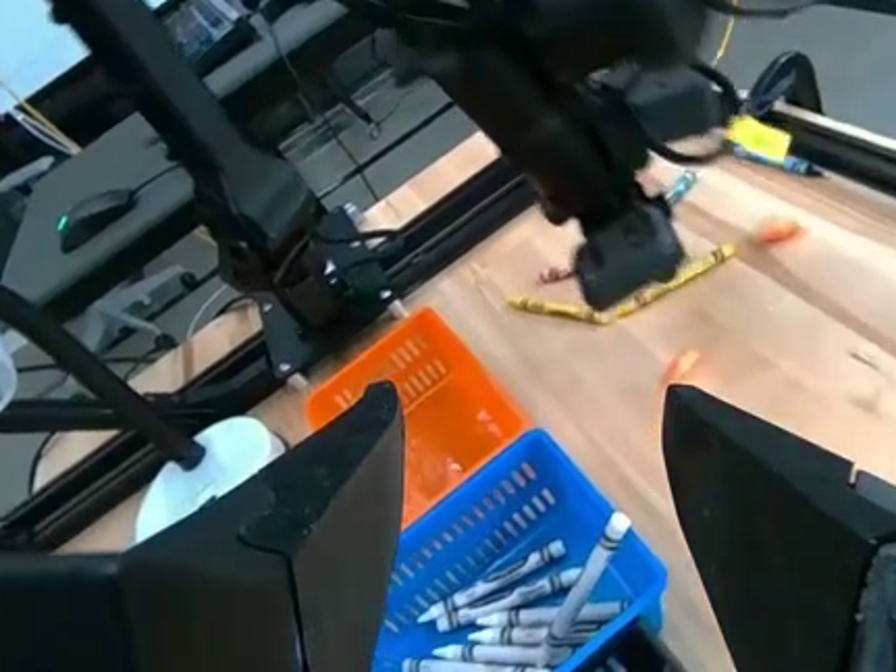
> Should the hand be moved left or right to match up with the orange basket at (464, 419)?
Left.
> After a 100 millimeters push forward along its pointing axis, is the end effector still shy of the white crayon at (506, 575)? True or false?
True.
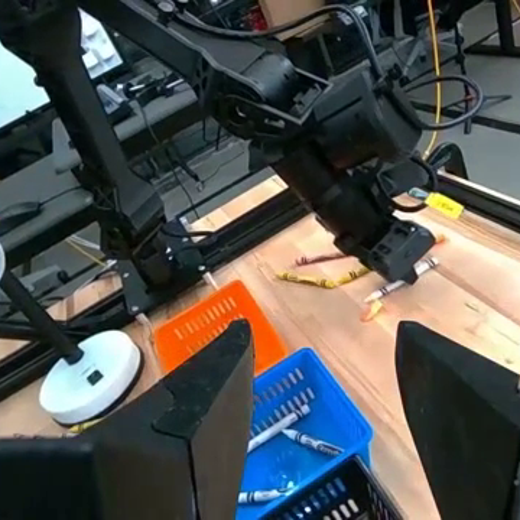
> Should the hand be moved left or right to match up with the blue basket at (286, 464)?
Left.
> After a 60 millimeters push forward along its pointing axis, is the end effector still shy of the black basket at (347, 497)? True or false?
True.
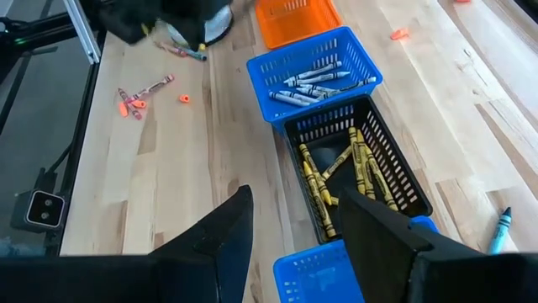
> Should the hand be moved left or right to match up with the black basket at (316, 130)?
Right.
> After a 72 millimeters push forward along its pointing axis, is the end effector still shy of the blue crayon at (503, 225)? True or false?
True.
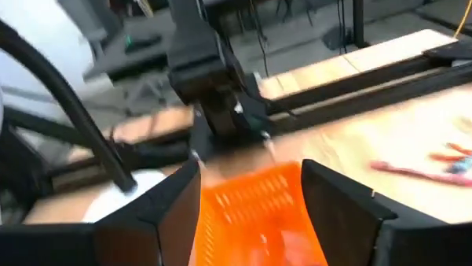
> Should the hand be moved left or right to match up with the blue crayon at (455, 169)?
Right.
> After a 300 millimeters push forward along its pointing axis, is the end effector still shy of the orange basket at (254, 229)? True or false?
False.
